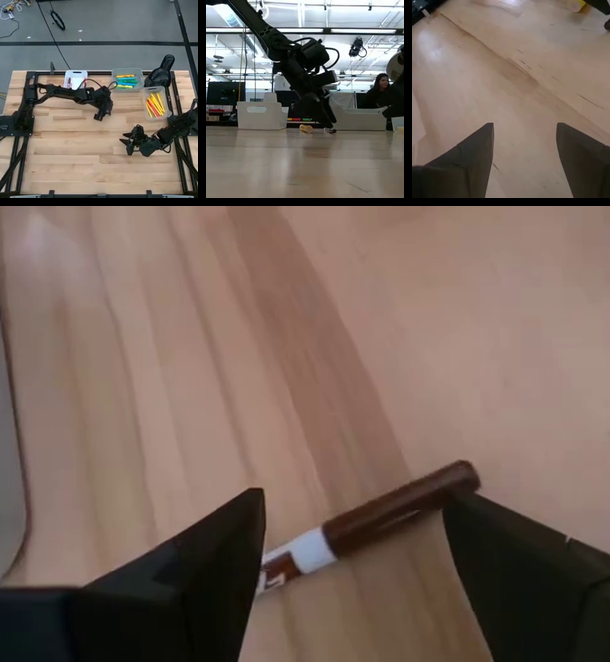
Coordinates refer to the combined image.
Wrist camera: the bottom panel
As the crow flies, the spot at pixel (444, 481) to the brown-and-white marker located at (375, 520) is 0.022 m.
Given the spot at pixel (157, 267) and the brown-and-white marker located at (375, 520), the farther one from the lens is the spot at pixel (157, 267).
Straight-line distance, the spot at pixel (137, 262) to the spot at pixel (354, 537): 0.154 m.
In camera coordinates, the spot at pixel (460, 276) has a depth of 0.139 m.
